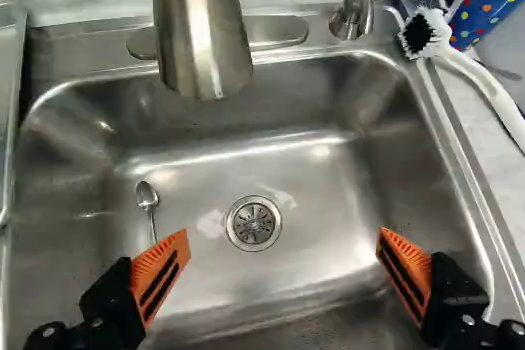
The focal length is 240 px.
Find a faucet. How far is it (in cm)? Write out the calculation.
Position in the image: (196, 30)
Opposite edges: (154, 16), (241, 11)
Apparent span = sqrt((241 - 154)^2 + (16 - 11)^2) = 87 px
Physical span ≈ 4.7 cm
Distance = focal length * physical span / apparent span = 240 * 4.7 / 87 = 13.0 cm
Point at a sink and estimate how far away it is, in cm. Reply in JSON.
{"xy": [321, 185], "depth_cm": 52.0}
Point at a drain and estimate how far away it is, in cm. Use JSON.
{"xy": [252, 223], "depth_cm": 48.8}
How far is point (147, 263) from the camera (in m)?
0.137
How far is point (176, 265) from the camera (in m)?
0.166
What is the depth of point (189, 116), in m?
0.428
